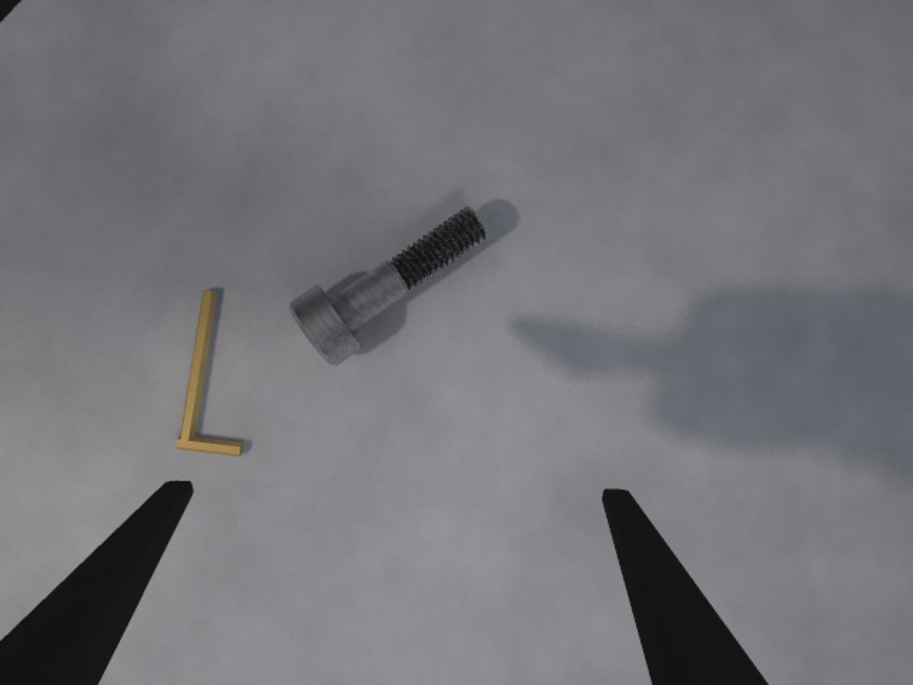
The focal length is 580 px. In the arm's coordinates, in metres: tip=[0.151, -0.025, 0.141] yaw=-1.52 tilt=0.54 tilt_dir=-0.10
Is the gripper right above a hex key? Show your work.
Hex key: at (196, 388)
Where the gripper would land: (397, 424)
Gap right in the picture ≈ -0.080 m
Gap up in the picture ≈ 0.014 m
Picture right, in the arm's axes = (cos(yaw), sin(yaw)) = (cos(-1.52), sin(-1.52)) = (0.051, -0.999)
Picture up, in the arm's axes = (-sin(yaw), cos(yaw)) = (0.999, 0.051)
Move = gap right × picture right + gap up × picture up = -0.080 × (0.051, -0.999) + 0.014 × (0.999, 0.051) = (0.010, 0.081) m
Target = tip + move = (0.151, -0.025) + (0.010, 0.081) = (0.161, 0.056) m
Distance to move = √(0.010² + 0.081²) = 0.082 m
Lined up (within 0.02 m)? 0.082 ≥ 0.02, so no
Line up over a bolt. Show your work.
Bolt: at (381, 287)
Where the gripper would land: (397, 424)
Gap right in the picture ≈ -0.007 m
Gap up in the picture ≈ 0.054 m
Picture right, in the arm's axes = (cos(yaw), sin(yaw)) = (cos(-1.52), sin(-1.52)) = (0.051, -0.999)
Picture up, in the arm's axes = (-sin(yaw), cos(yaw)) = (0.999, 0.051)
Move = gap right × picture right + gap up × picture up = -0.007 × (0.051, -0.999) + 0.054 × (0.999, 0.051) = (0.054, 0.010) m
Target = tip + move = (0.151, -0.025) + (0.054, 0.010) = (0.205, -0.015) m
Distance to move = √(0.054² + 0.010²) = 0.055 m
Lined up before the move (within 0.02 m)? 0.055 ≥ 0.02, so no
